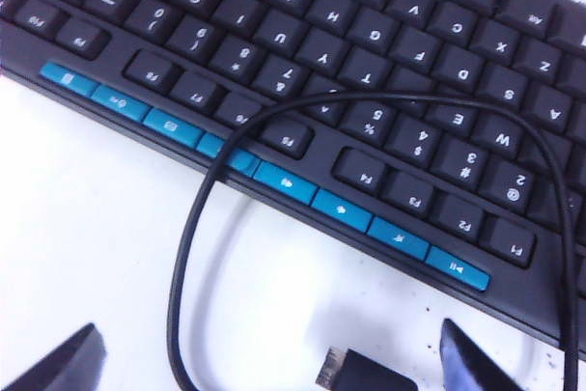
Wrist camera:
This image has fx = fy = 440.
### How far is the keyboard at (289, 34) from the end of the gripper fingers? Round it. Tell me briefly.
My estimate: 12 cm.

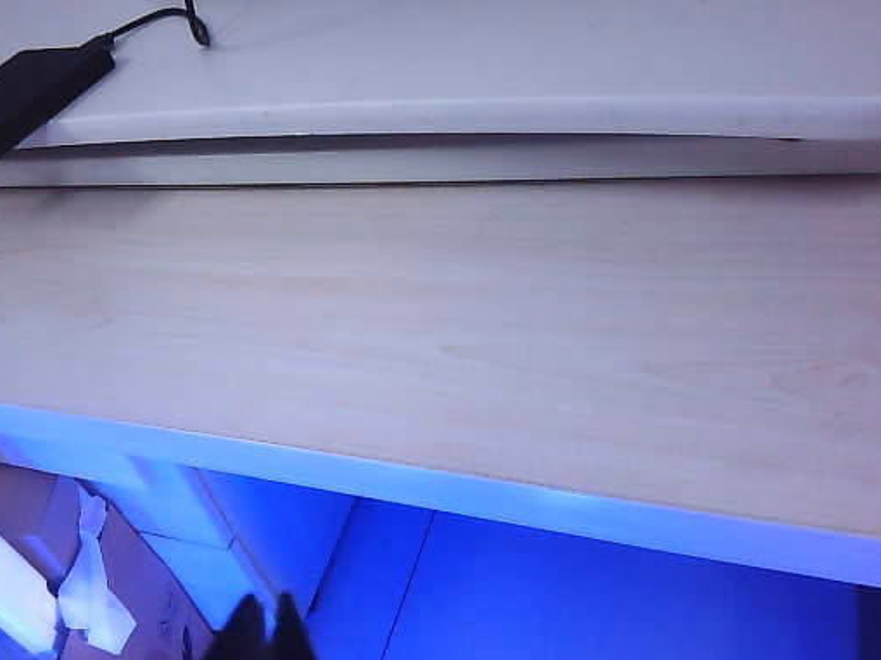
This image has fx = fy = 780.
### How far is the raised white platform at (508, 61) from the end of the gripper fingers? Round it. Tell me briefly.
My estimate: 30 cm.

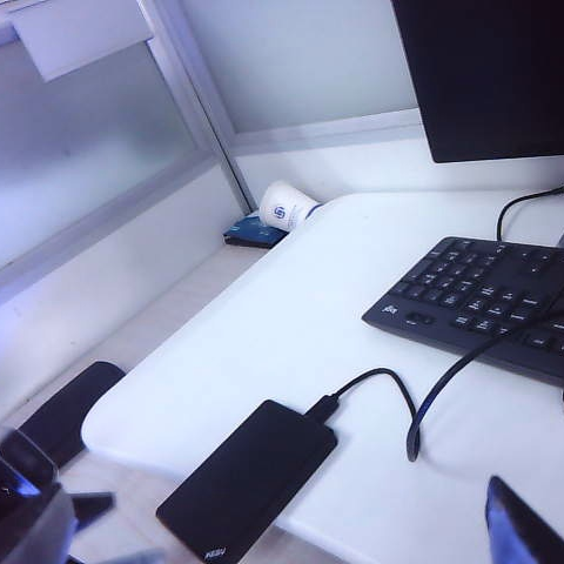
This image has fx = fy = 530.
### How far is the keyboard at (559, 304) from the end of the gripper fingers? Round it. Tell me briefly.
My estimate: 35 cm.

